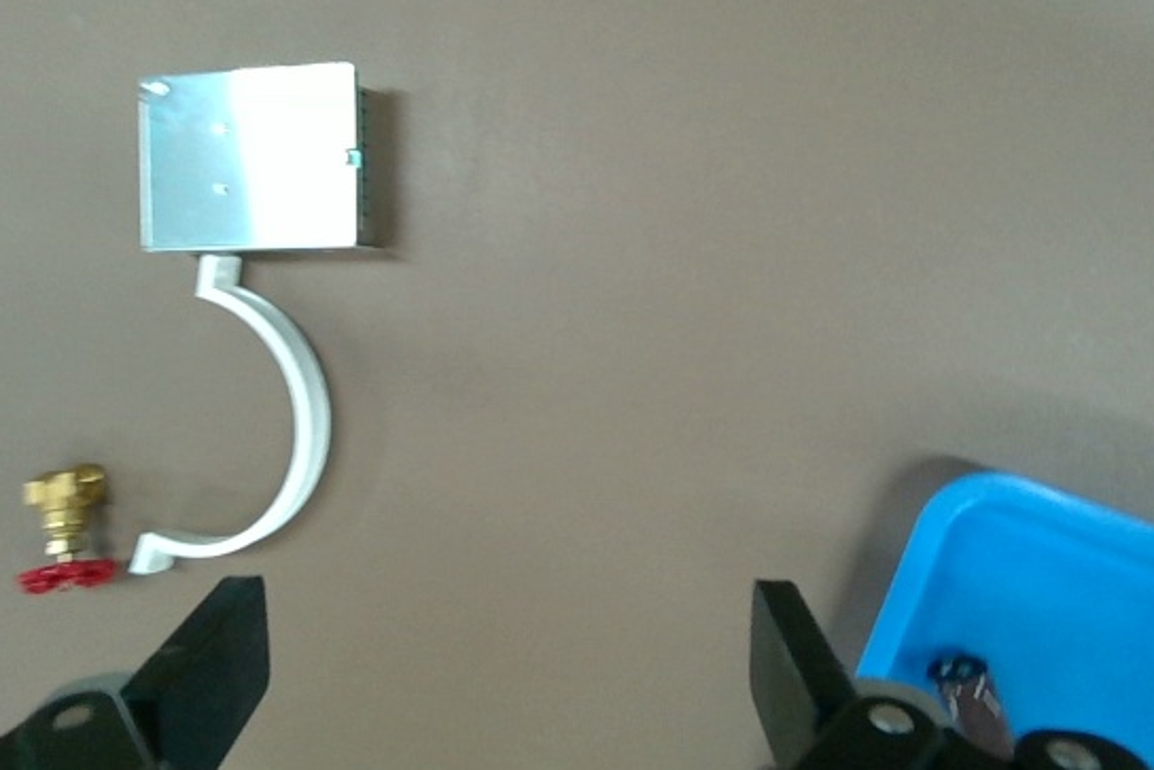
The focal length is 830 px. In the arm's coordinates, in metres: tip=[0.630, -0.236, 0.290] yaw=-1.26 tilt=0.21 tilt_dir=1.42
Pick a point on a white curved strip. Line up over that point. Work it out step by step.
White curved strip: at (300, 410)
Spot straight below the gripper: (642, 428)
Offset right in the picture ~ -0.191 m
Offset up in the picture ~ 0.011 m
Picture right, in the arm's axes = (cos(yaw), sin(yaw)) = (cos(-1.26), sin(-1.26)) = (0.306, -0.952)
Picture up, in the arm's axes = (-sin(yaw), cos(yaw)) = (0.952, 0.306)
Move = offset right * picture right + offset up * picture up = -0.191 * (0.306, -0.952) + 0.011 * (0.952, 0.306) = (-0.048, 0.185) m
Goal = tip + move = (0.630, -0.236) + (-0.048, 0.185) = (0.582, -0.051) m
Distance to move = sqrt((-0.048)**2 + 0.185**2) = 0.191 m
Lined up before moving (within 0.02 m)? 0.191 >= 0.02, so no
